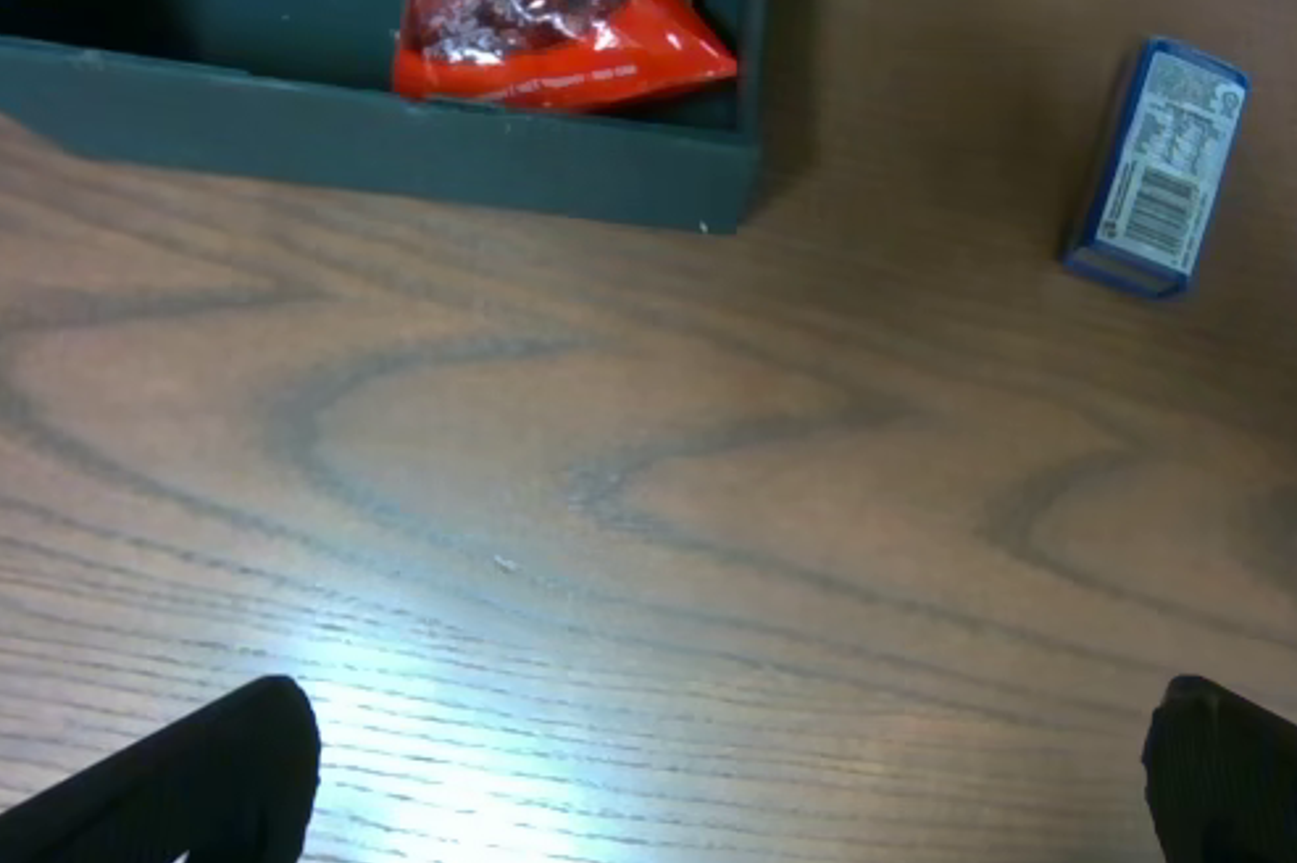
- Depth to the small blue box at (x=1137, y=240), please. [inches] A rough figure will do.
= 11
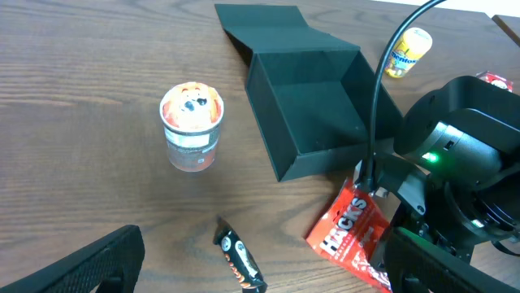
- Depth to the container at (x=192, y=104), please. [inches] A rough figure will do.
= 12
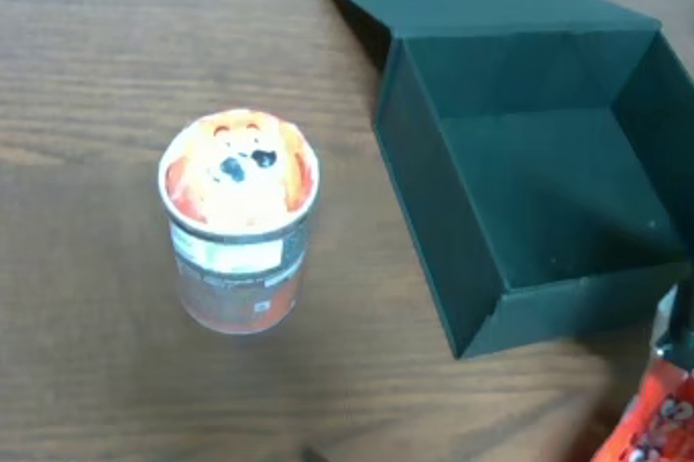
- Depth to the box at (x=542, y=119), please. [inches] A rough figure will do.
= 19
